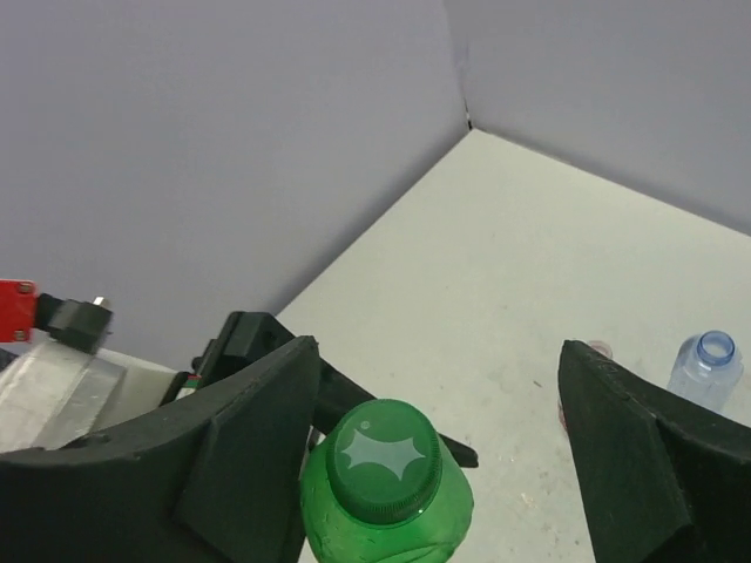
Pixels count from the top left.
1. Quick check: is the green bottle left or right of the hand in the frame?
Left.
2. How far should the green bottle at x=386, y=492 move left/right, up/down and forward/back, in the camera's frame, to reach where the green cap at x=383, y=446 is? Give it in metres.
0.002m left, then 0.010m up, then 0.006m forward.
